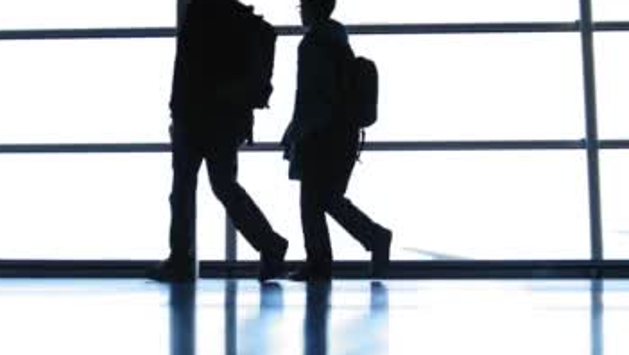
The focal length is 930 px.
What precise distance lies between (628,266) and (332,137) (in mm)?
3339

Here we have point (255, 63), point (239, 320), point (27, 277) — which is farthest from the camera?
point (27, 277)

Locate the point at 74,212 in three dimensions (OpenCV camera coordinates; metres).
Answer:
(-1.80, 0.26, 6.86)

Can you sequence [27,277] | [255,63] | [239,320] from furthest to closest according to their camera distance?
1. [27,277]
2. [255,63]
3. [239,320]

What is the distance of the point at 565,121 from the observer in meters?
6.86

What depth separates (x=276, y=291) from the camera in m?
3.34

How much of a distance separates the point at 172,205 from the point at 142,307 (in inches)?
56.4

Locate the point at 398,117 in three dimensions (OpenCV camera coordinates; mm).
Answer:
(622, -443, 6905)

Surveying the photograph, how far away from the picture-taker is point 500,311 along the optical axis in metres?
2.34

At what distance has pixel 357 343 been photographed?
1.43 meters

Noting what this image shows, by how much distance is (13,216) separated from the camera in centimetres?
692

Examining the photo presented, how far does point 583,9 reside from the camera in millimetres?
6977

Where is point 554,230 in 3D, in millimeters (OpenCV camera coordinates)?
(1785, 395, 6962)

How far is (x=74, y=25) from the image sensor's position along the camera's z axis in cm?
677

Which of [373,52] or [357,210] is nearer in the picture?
[357,210]

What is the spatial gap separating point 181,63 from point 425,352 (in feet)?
8.54

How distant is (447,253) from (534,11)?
190 centimetres

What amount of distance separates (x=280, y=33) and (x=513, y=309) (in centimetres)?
464

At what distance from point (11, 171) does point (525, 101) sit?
3842 mm

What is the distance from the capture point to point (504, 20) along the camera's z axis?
264 inches

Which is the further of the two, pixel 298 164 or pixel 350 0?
pixel 350 0

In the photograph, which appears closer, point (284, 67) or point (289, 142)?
point (289, 142)

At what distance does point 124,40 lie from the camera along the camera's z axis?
22.1 ft
